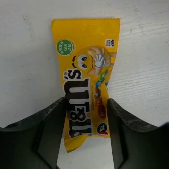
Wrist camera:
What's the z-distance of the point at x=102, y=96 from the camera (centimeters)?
Roughly 14.1 centimeters from the viewpoint.
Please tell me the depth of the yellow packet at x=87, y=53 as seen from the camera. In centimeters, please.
I'd say 13.3 centimeters.
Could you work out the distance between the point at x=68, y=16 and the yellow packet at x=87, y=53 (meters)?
Straight line: 0.045 meters.
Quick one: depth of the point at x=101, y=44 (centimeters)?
That's 13.3 centimeters.
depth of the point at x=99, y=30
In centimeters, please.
Roughly 13.1 centimeters from the viewpoint.
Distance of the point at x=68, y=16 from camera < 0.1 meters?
No
